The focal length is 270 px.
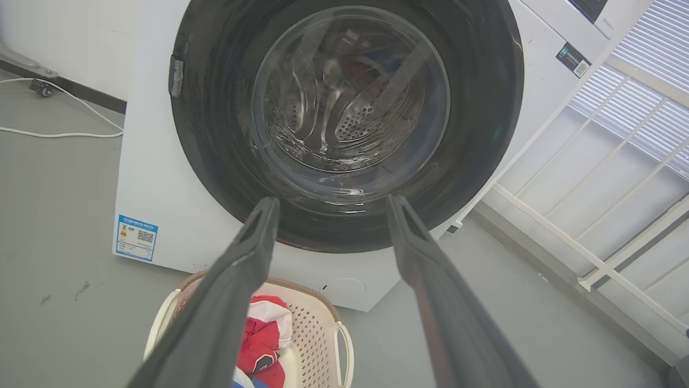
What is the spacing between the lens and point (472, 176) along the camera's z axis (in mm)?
443

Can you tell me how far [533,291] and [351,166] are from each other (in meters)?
1.385

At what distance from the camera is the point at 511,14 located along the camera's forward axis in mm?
315

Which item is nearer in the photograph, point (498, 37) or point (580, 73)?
point (498, 37)

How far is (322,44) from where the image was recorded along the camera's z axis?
37.5 cm

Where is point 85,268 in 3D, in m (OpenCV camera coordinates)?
(-0.512, 0.148, 0.523)

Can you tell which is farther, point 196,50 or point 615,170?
point 615,170

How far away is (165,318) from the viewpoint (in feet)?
1.264

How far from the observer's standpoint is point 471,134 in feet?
1.358

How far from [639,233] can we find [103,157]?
247.3cm

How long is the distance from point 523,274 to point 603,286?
26.18 inches

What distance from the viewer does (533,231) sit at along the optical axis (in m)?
1.816

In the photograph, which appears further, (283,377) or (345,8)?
(283,377)

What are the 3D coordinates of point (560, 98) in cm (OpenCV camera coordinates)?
(35.0, -15.4, 42.8)

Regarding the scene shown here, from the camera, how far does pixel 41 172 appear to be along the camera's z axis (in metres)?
0.628

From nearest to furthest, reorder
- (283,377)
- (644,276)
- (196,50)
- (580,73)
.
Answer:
1. (196,50)
2. (580,73)
3. (283,377)
4. (644,276)

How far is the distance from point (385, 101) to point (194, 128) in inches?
11.24

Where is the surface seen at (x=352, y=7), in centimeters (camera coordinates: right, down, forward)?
(1.0, -23.4, 33.3)

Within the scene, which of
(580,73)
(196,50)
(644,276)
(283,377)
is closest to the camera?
(196,50)

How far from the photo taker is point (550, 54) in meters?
0.389

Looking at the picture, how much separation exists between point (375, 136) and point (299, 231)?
21.3 cm

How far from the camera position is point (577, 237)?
5.460ft

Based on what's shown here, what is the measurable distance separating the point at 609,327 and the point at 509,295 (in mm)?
805
